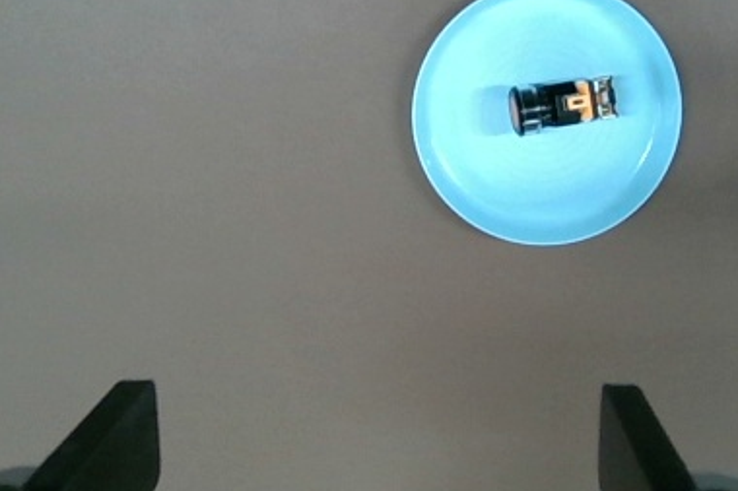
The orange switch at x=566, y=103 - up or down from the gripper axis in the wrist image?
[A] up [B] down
A
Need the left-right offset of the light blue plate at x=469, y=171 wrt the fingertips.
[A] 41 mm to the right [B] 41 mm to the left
A
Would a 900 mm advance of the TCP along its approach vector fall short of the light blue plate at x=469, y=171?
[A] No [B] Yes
A
